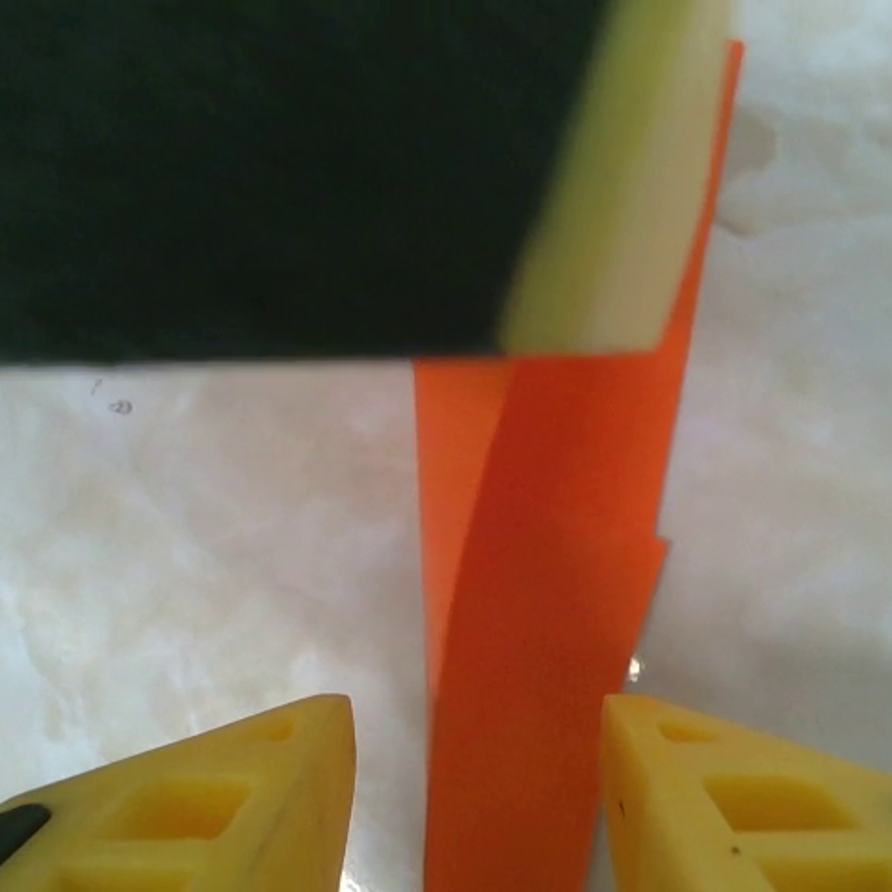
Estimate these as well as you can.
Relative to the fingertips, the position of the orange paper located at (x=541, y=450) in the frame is higher.
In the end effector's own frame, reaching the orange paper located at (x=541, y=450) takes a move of 1.1 centimetres to the right, 1.7 centimetres up and 4.8 centimetres forward.
